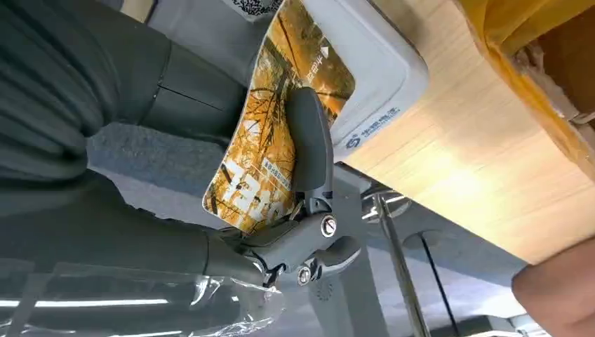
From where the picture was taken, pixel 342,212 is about 56.5 in away.
